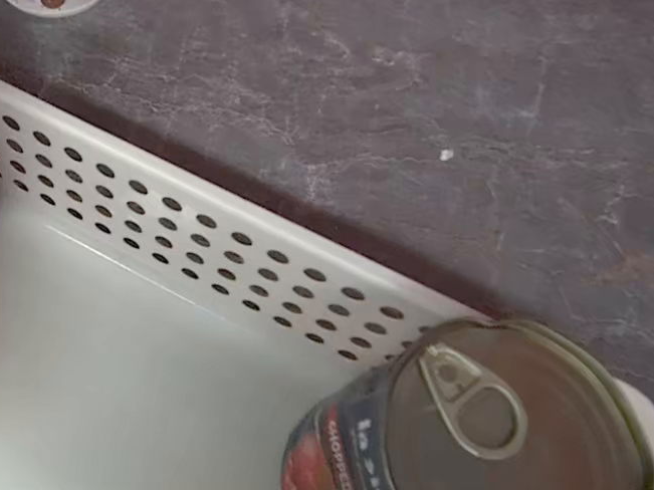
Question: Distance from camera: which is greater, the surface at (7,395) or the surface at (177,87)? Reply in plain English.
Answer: The surface at (177,87) is the more distant one.

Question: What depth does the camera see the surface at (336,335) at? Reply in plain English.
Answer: Around 29.7 cm.

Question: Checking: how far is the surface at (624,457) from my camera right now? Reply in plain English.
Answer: Around 22.6 cm.

